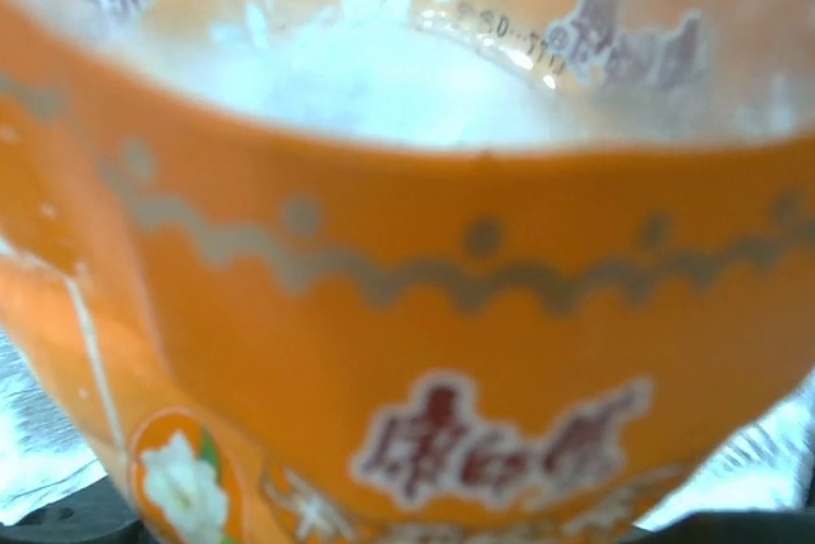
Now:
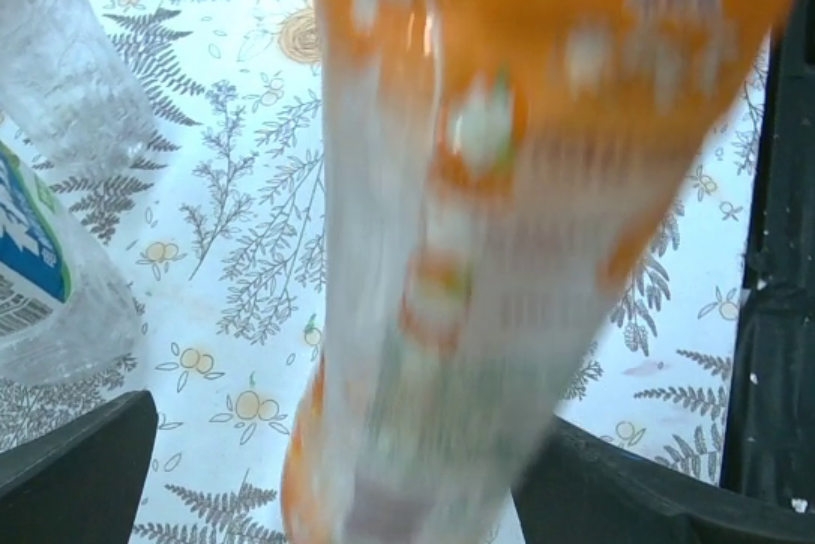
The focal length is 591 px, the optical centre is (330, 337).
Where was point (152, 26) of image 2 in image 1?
out of view
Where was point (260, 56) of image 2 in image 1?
out of view
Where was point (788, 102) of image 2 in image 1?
out of view
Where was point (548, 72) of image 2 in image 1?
moved
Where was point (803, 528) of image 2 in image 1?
on the gripper
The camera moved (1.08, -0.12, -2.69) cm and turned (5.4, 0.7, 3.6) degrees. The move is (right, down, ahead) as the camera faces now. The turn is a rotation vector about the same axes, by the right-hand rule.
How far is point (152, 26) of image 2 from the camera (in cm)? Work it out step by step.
In image 1: out of view, so can't triangulate
Estimated depth ≈ 34.8 cm
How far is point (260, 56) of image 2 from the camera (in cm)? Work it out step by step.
In image 1: out of view, so can't triangulate
Estimated depth ≈ 33.1 cm
